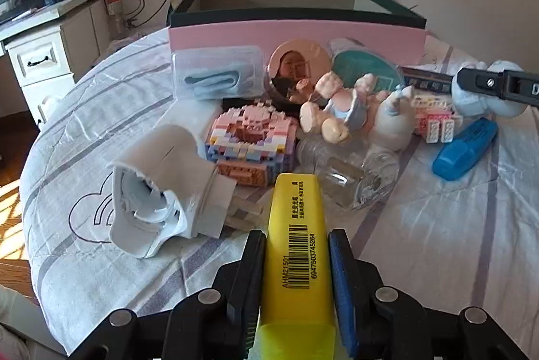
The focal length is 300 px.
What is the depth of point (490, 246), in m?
0.135
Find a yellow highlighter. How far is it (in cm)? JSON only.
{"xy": [296, 329], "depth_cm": 7.5}
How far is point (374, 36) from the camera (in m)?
0.290
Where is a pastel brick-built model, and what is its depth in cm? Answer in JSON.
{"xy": [250, 143], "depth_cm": 16.1}
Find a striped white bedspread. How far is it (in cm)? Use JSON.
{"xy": [489, 240], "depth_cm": 13.8}
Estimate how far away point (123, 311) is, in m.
0.063
